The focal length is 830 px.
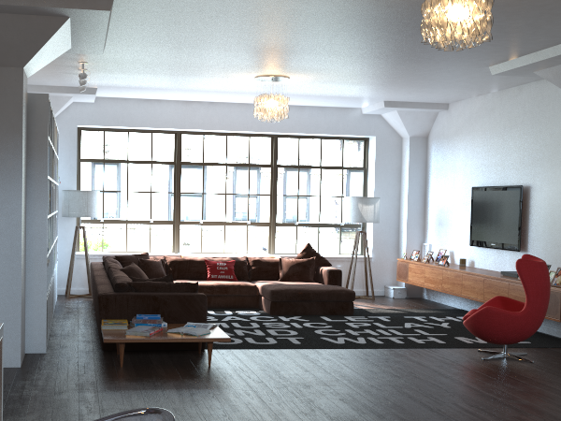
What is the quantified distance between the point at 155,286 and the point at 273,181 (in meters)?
5.56

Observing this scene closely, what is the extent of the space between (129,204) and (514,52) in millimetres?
6579

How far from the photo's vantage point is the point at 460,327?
10098 millimetres

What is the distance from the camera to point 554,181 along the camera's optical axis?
987cm

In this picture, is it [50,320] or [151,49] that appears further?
[50,320]

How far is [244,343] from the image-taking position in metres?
8.44

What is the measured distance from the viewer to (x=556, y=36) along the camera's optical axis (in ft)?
25.1

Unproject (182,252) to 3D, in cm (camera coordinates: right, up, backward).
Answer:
(-156, -66, -1313)

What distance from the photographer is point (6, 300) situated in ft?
22.5

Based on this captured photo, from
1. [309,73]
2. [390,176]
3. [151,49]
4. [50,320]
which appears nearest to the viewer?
[151,49]

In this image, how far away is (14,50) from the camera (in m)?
6.75

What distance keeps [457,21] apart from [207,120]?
7928 millimetres

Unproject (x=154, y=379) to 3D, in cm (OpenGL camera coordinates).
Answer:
(-102, -137, -664)

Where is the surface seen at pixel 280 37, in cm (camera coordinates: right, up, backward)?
(-1, 160, -783)

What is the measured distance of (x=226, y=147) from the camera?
43.5 feet

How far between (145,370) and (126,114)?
6306 millimetres

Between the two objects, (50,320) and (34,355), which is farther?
(50,320)

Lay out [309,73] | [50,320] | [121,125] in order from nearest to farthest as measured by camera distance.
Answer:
[50,320], [309,73], [121,125]

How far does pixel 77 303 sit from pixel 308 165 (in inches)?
176

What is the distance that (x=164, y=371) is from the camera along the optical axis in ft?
22.8

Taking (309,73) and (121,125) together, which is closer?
(309,73)

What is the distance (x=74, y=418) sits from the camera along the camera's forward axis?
5345 mm

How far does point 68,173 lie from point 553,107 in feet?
22.3
